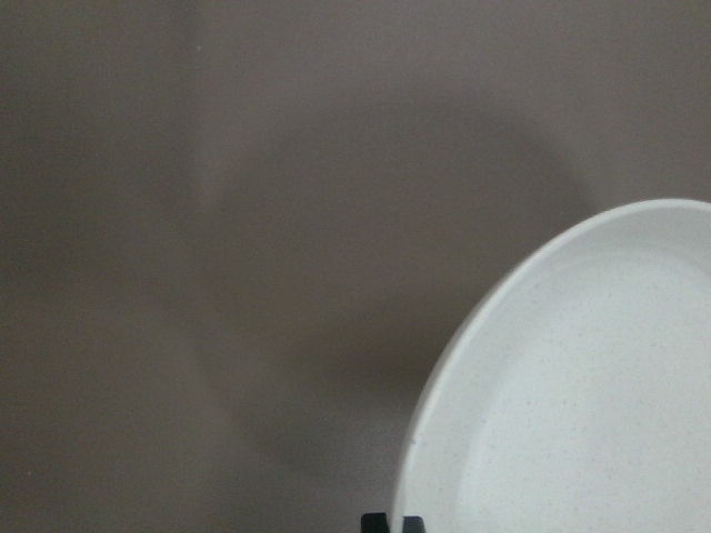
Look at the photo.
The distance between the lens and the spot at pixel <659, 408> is 7.8 in.
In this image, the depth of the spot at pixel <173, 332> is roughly 9.1 in.
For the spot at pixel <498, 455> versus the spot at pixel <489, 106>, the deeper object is the spot at pixel <489, 106>.
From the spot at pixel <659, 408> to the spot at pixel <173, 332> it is 8.0 in.
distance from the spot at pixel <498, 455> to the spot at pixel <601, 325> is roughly 2.4 in
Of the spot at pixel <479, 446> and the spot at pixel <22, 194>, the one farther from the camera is the spot at pixel <22, 194>.
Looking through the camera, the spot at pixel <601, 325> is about 7.5 in away.
